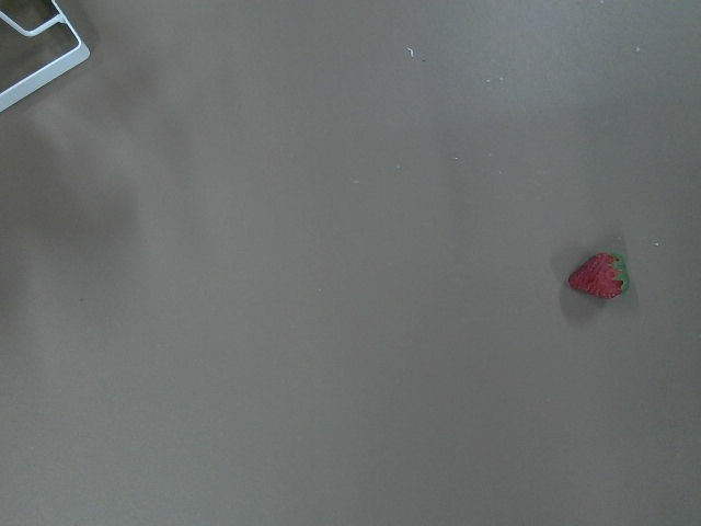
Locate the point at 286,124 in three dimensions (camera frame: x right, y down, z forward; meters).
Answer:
(-0.046, -0.100, 0.359)

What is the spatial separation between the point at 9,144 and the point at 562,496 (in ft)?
1.469

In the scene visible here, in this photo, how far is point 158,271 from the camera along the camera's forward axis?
0.343 meters

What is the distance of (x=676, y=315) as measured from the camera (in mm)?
371

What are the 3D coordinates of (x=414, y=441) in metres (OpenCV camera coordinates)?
(0.043, 0.119, 0.347)

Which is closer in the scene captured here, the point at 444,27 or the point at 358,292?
the point at 358,292

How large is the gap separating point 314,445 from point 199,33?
0.297 metres

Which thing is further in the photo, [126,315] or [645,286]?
[645,286]

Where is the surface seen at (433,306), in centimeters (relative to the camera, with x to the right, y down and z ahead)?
(5.7, 2.8, 35.6)

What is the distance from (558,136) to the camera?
0.375 meters

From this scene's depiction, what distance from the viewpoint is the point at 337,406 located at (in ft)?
1.131

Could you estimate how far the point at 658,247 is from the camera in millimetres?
374

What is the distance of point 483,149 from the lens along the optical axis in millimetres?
370

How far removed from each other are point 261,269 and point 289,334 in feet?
0.160

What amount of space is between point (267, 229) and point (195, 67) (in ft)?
0.412

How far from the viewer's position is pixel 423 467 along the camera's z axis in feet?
1.135

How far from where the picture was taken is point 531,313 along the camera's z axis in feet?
1.186

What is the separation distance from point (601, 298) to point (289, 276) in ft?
0.735

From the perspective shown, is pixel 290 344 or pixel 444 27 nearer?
pixel 290 344

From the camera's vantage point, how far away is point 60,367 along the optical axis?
332mm

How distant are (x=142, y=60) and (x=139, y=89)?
0.021 m
